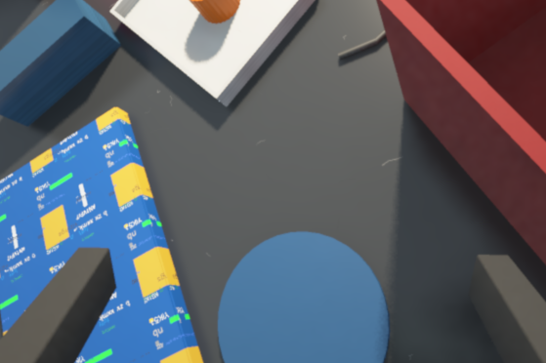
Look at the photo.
To aim at the block, must I shift up or down in what my camera sees? up
In this image, how far are the gripper's fingertips from the coaster @ (303, 323) in inches? Leave out the unit. 4.3
By how much, and which way, is the spot at pixel (185, 217) off to the side of the gripper in inches? 2.5 left
Is the tray @ (231, 39) less than 5 inches from the gripper's fingertips? Return a boolean. False
